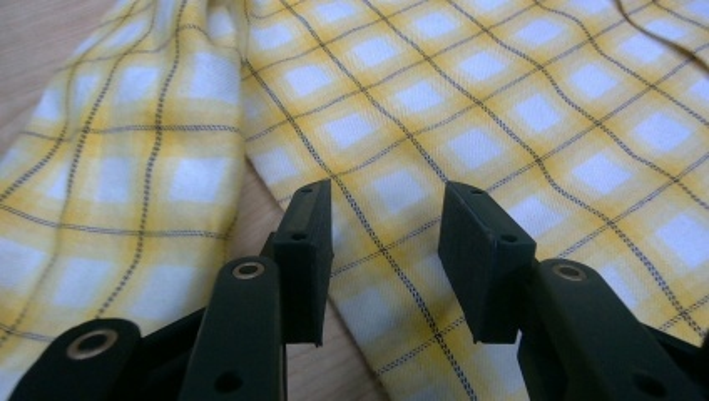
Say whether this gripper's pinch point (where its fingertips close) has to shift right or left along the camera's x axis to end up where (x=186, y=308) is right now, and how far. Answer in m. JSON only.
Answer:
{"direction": "left", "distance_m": 0.057}

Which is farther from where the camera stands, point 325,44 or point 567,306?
point 325,44

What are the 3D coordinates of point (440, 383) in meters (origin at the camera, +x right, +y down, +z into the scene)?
(0.027, 0.058, 0.114)

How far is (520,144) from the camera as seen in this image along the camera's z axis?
0.145 metres

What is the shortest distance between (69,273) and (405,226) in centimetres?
11.1

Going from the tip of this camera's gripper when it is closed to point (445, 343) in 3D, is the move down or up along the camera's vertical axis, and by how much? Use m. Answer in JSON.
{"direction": "down", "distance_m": 0.039}

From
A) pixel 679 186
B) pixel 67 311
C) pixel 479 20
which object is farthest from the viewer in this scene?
pixel 479 20

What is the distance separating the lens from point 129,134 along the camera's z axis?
130mm

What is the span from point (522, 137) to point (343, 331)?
10.2 cm

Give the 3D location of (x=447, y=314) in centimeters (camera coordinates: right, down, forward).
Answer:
(3.1, 3.8, 12.1)

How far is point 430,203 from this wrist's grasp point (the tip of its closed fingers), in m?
0.031

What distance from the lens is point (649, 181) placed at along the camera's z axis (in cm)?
13.6

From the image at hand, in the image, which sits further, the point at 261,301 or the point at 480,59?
the point at 480,59

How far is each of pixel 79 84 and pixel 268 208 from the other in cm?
8.9

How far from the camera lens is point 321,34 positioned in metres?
0.163

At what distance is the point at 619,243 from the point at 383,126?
96 millimetres

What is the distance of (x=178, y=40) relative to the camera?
14.9 centimetres

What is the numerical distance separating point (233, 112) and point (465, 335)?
11.2cm

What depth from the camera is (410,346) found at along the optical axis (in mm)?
117

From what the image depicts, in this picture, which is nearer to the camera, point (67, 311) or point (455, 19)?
point (67, 311)

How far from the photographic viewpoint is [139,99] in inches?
5.37

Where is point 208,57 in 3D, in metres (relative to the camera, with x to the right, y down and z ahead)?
(-0.058, -0.057, 0.144)

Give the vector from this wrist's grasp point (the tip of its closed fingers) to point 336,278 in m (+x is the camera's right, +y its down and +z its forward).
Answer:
(-0.016, 0.019, 0.013)

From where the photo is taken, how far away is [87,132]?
0.131 metres

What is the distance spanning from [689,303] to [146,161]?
0.610 ft

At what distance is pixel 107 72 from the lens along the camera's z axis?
5.61 inches

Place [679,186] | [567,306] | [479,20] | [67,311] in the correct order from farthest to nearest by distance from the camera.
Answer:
[479,20] → [679,186] → [67,311] → [567,306]
